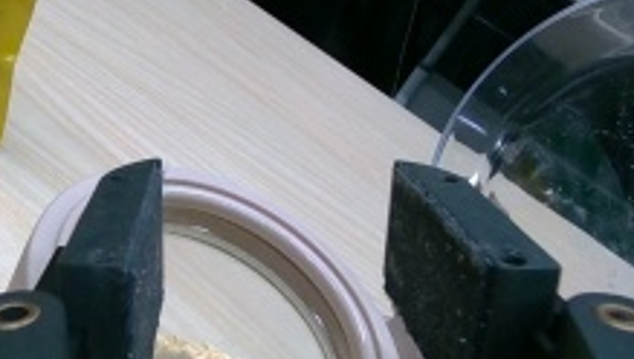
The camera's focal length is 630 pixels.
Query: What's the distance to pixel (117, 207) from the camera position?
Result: 8.3 centimeters.
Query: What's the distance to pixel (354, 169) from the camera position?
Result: 43.4 centimeters.
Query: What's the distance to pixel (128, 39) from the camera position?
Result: 40.4 centimeters.
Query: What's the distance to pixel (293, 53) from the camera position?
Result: 55.8 centimeters.
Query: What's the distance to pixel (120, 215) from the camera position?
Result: 8.0 centimeters.
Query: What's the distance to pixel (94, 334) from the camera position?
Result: 6.9 centimeters.
